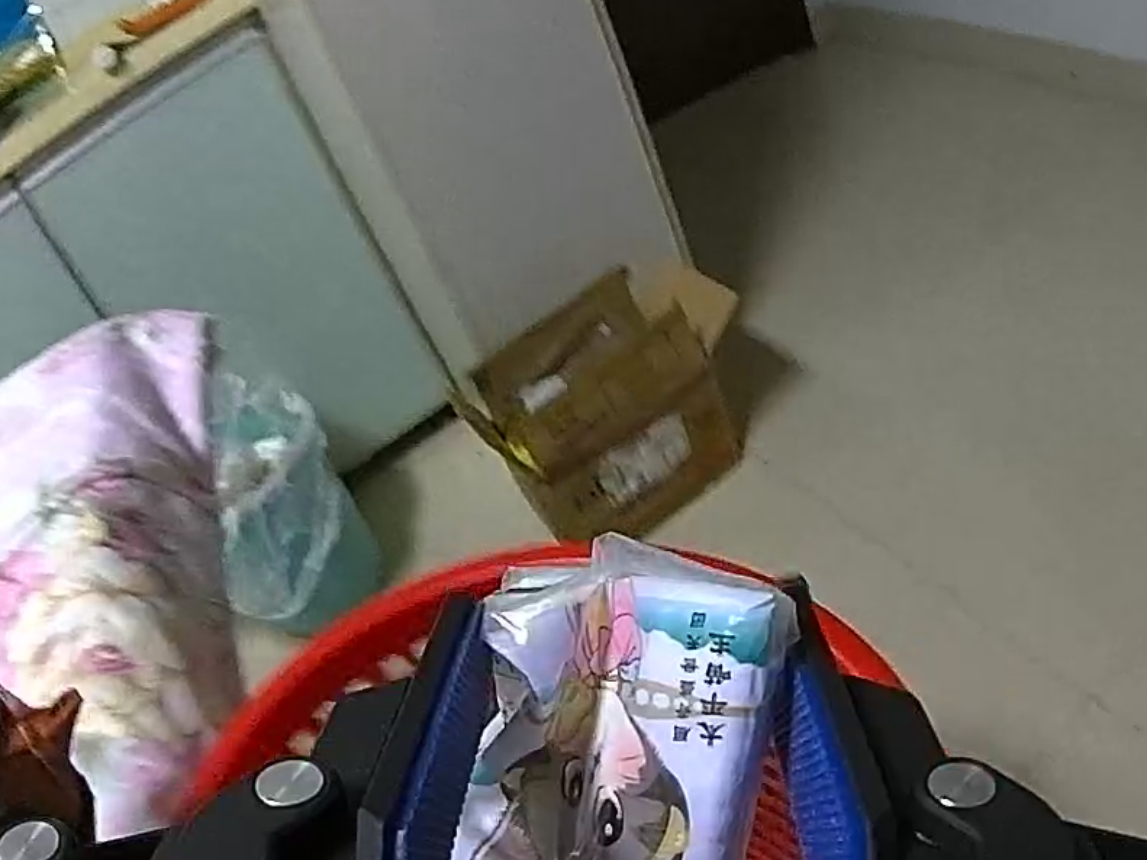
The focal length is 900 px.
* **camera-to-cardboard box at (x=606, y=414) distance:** 103.3 centimetres
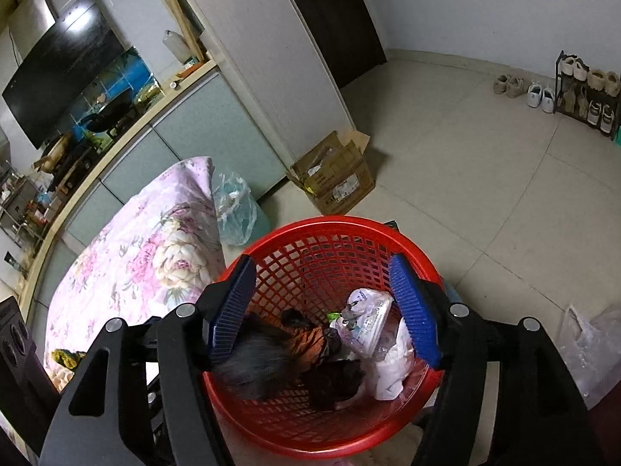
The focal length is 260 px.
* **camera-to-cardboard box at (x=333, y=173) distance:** 100.9 centimetres
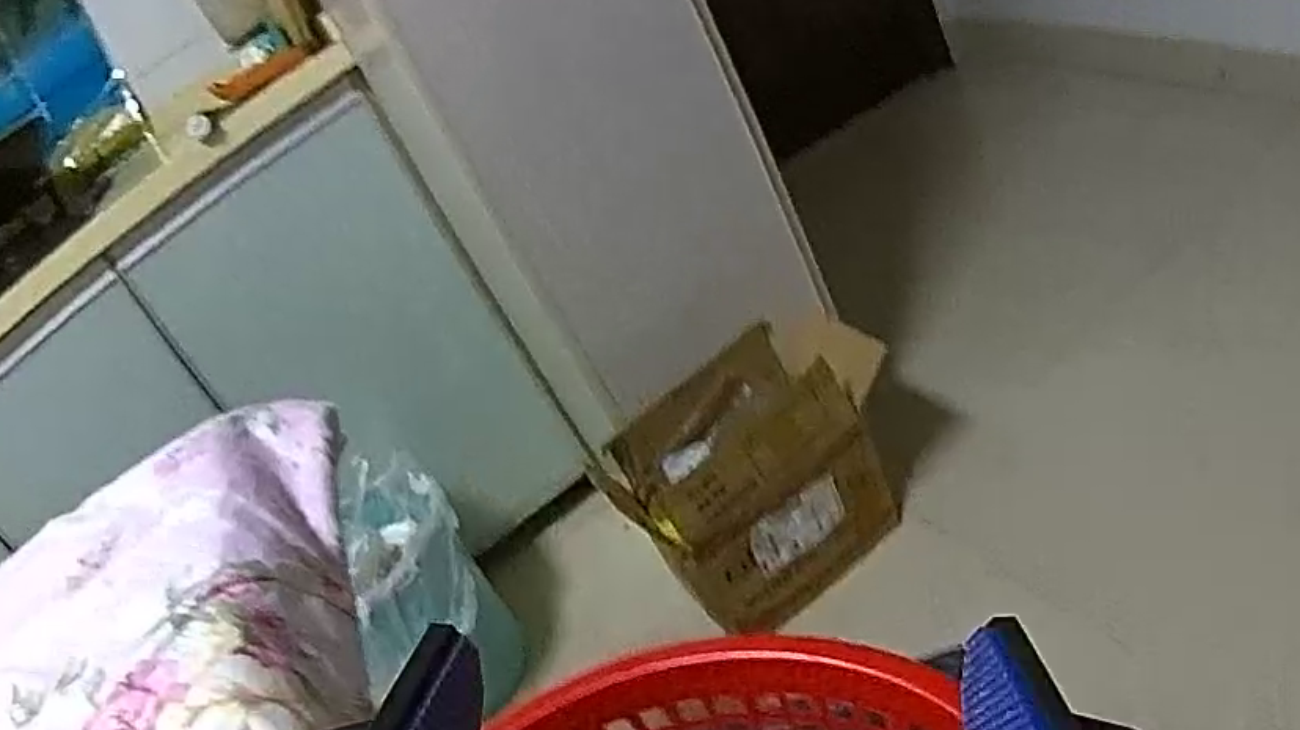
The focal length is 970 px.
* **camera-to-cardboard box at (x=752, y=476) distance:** 105.2 centimetres
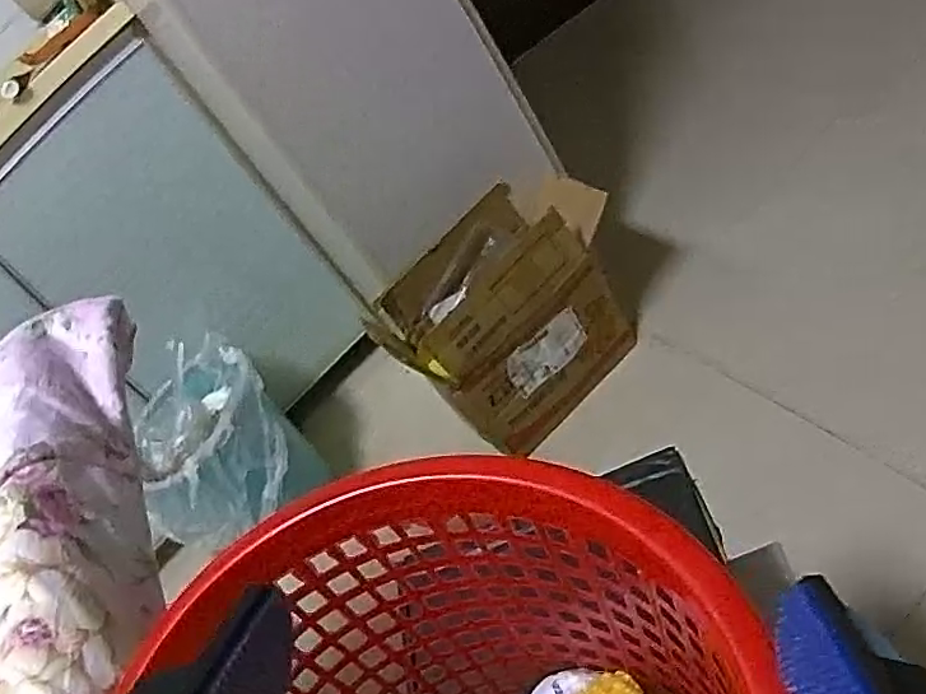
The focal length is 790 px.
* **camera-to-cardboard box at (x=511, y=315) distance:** 99.9 centimetres
